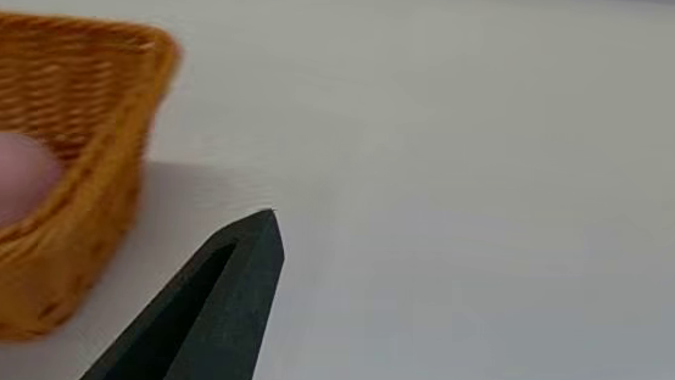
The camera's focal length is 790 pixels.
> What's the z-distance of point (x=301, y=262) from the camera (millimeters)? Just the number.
442
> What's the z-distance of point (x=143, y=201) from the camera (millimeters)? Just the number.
492
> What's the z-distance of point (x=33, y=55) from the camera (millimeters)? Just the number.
483
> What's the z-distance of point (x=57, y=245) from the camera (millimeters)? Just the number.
369
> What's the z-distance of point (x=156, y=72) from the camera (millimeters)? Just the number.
453
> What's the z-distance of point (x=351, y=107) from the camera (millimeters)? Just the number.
566
